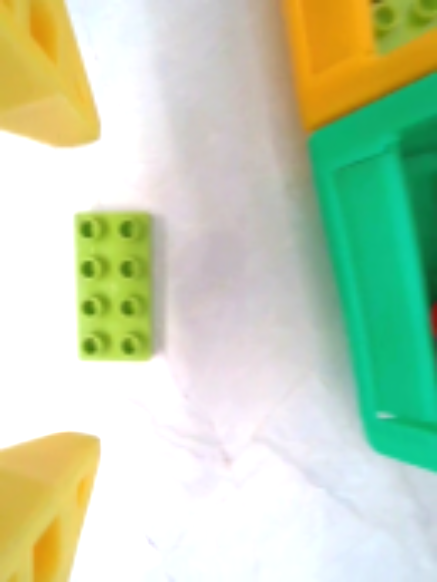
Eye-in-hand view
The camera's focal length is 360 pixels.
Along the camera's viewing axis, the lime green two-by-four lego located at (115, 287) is 15.3cm out.
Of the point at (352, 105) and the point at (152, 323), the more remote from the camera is the point at (152, 323).
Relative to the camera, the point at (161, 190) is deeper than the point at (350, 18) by 4.9cm.
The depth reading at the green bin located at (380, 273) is 11.6cm.
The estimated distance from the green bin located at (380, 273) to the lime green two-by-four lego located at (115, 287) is 10.4cm.
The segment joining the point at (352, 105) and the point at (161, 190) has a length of 8.3cm.
